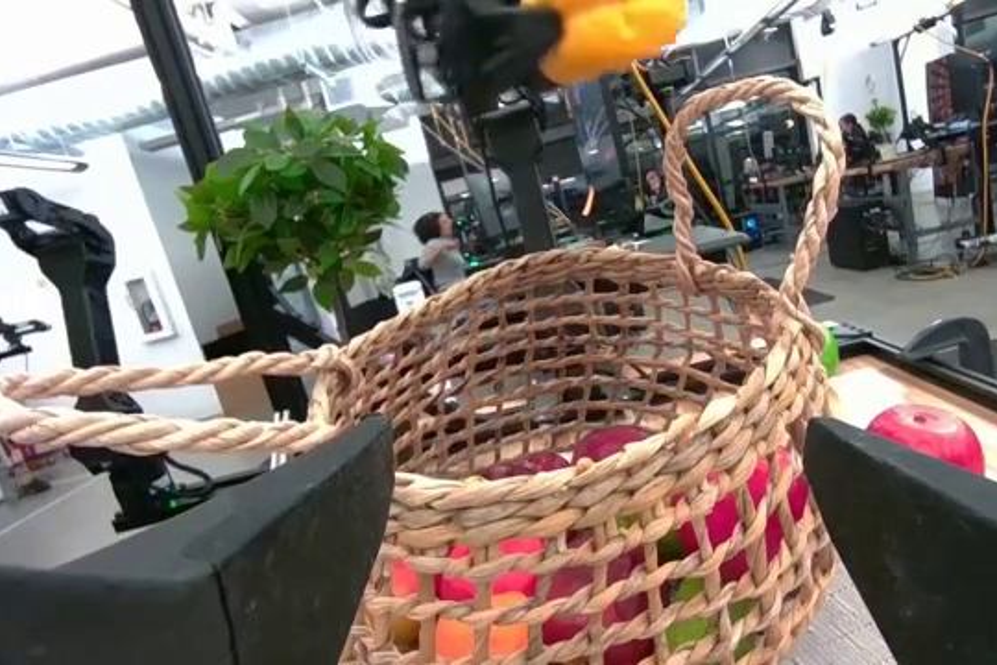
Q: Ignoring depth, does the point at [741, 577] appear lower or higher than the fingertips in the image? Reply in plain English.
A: In the image, the point at [741, 577] appears lower than the fingertips.
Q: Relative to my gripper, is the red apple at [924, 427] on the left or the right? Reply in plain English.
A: Measured against the claw, the red apple at [924, 427] lies right.
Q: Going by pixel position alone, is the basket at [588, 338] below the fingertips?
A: No.
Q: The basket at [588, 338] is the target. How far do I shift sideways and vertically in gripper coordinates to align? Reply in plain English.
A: To line the gripper up with the basket at [588, 338] in its own frame, it should move 1.5 centimetres to the right and 11.4 centimetres down.
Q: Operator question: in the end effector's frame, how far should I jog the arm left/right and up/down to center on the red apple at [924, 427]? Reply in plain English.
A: Aligning the claw with the red apple at [924, 427] in the gripper's frame takes 23.6 centimetres to the right and 14.0 centimetres down.
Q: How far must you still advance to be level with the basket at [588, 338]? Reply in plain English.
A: In the pointing direction, the distance still to close between the jaws and the basket at [588, 338] is 35.4 centimetres.
